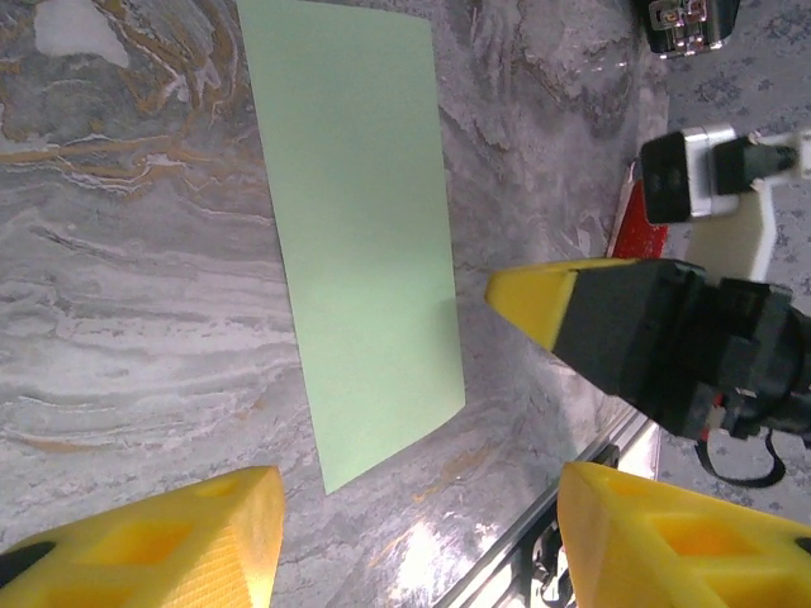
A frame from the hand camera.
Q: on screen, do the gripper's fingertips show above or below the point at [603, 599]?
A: In the frame, the gripper's fingertips are above the point at [603, 599].
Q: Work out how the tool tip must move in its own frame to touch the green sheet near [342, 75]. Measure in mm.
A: 31 millimetres left, 69 millimetres up and 150 millimetres forward in the hand's frame.
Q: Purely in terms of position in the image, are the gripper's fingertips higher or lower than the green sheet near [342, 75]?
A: The gripper's fingertips are lower in the image.
